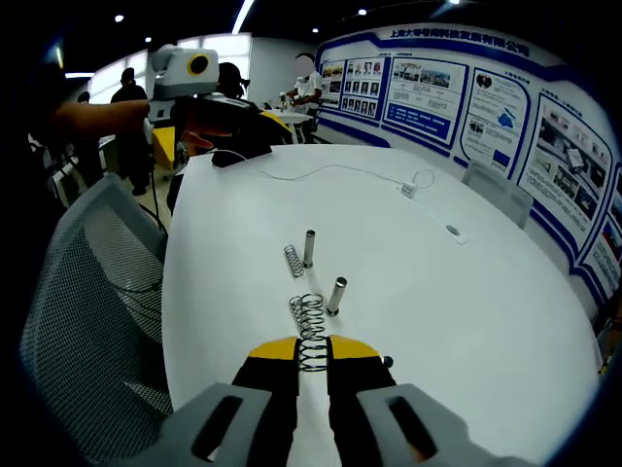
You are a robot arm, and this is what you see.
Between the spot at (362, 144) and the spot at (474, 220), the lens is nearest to the spot at (474, 220).
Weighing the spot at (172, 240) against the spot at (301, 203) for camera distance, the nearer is the spot at (172, 240).
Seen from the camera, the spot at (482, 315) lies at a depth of 23.8 cm.
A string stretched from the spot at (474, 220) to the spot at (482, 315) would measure 40.4 cm.
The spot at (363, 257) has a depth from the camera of 32.1 cm.
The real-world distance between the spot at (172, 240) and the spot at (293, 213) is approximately 23.8 cm.
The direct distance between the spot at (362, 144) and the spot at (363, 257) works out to 329.9 cm.
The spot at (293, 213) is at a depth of 39.7 cm.
